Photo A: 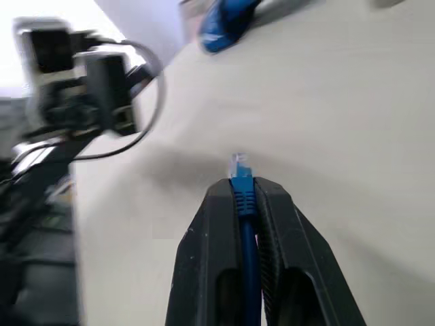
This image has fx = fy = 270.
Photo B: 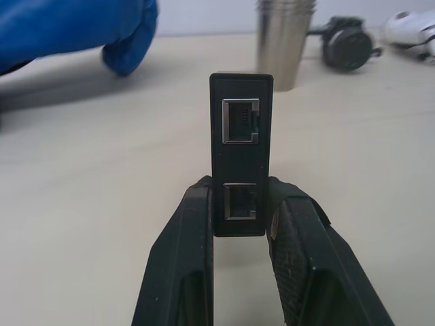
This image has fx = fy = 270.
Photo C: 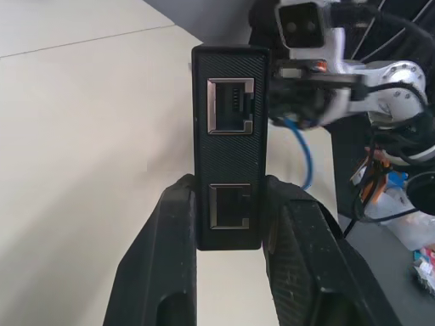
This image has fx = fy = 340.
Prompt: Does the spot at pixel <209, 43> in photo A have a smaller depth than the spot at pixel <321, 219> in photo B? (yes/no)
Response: no

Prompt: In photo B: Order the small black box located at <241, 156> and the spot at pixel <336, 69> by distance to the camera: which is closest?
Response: the small black box located at <241, 156>

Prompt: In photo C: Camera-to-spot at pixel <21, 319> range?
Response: 0.157 metres

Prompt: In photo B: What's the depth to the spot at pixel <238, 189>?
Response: 0.091 metres

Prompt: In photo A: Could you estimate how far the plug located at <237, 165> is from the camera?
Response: 0.100 metres

